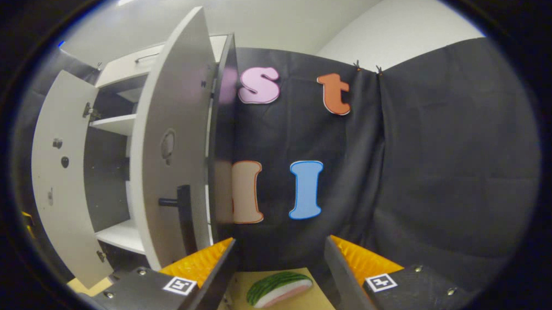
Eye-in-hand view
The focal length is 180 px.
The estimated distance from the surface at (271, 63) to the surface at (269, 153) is 52.5cm.
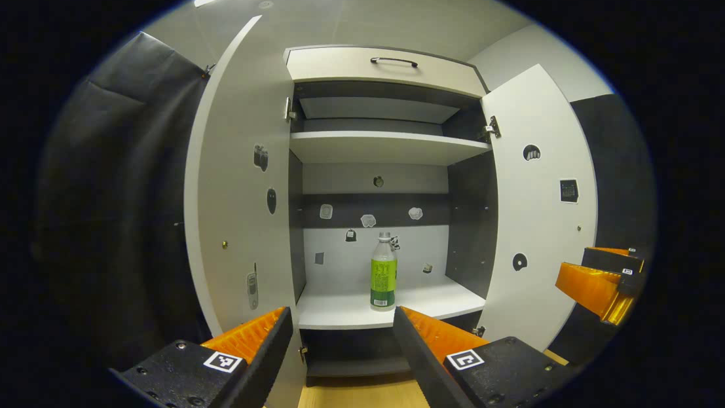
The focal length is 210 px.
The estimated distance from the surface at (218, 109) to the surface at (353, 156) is 46.2cm.
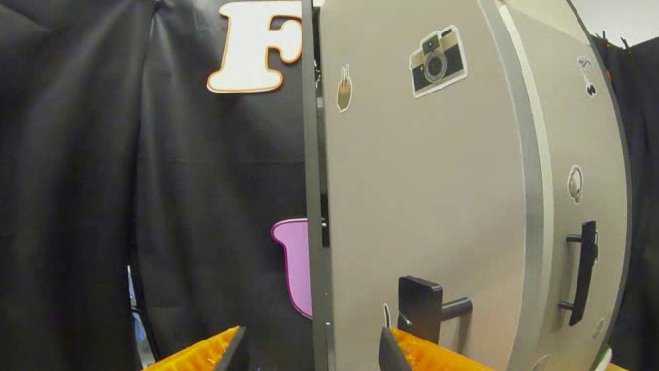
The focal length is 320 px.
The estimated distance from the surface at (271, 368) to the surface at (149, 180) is 61.3cm.
